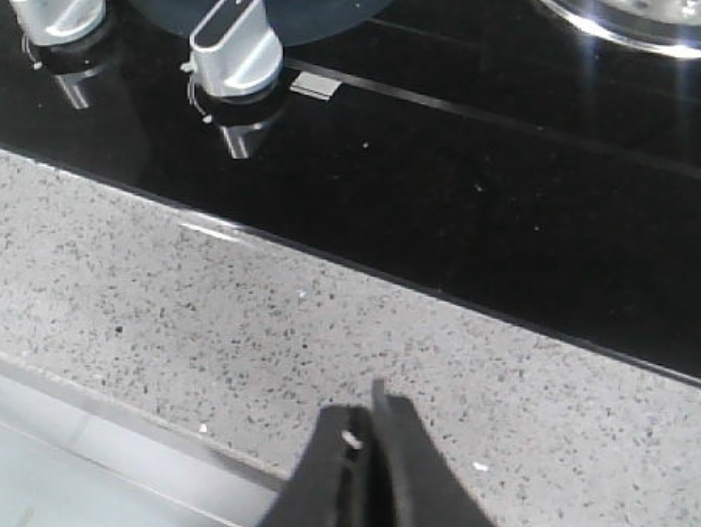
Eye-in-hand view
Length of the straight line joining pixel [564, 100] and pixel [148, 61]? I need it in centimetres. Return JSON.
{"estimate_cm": 19.8}
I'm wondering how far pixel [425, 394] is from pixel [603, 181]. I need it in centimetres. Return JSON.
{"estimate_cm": 11.9}
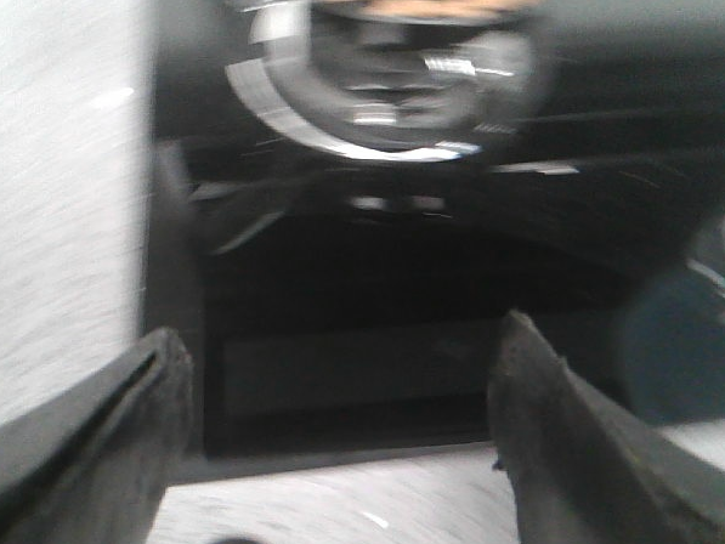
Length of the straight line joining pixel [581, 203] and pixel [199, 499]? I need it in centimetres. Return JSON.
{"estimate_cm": 23.7}
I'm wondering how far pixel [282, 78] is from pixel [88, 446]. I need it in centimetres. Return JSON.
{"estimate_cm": 29.4}
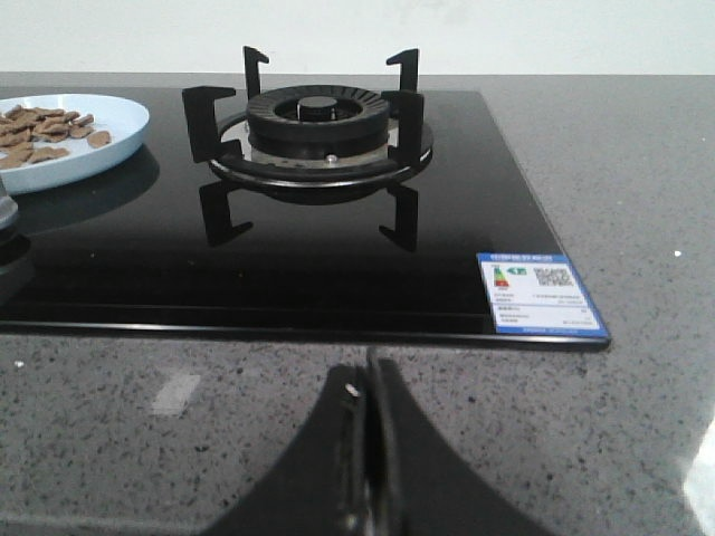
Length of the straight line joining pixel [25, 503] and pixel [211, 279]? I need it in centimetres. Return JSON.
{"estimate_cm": 12.2}
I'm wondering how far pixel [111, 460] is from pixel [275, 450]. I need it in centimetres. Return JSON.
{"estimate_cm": 5.5}
